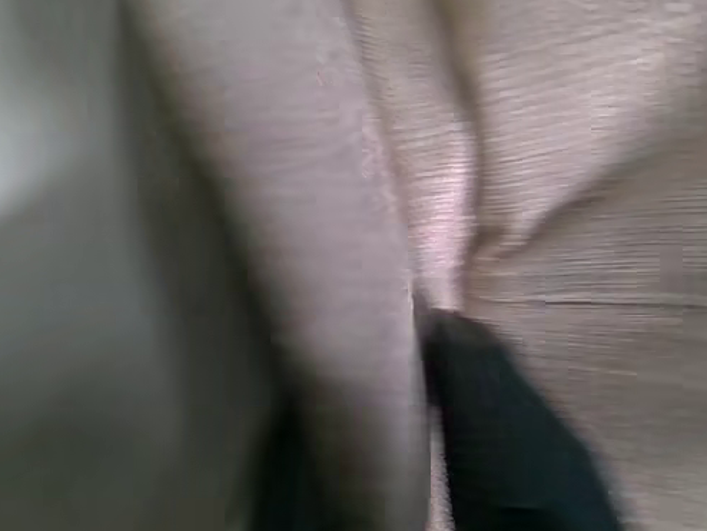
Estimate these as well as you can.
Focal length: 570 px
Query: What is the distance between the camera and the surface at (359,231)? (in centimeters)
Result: Estimated at 6.4cm.
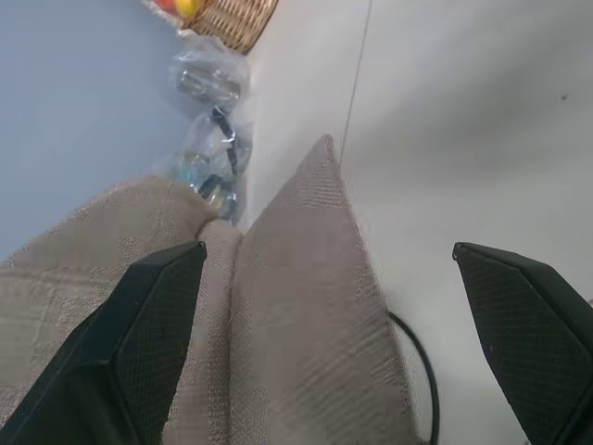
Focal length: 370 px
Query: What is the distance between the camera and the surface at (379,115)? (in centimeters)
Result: Estimated at 31.3cm.
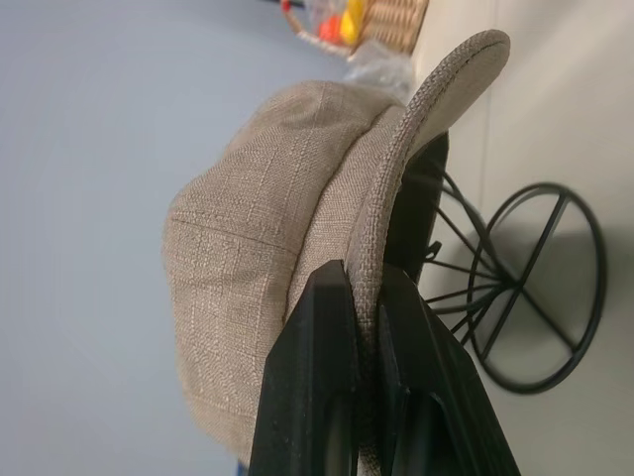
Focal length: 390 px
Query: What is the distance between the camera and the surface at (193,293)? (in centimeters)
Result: Estimated at 11.8cm.
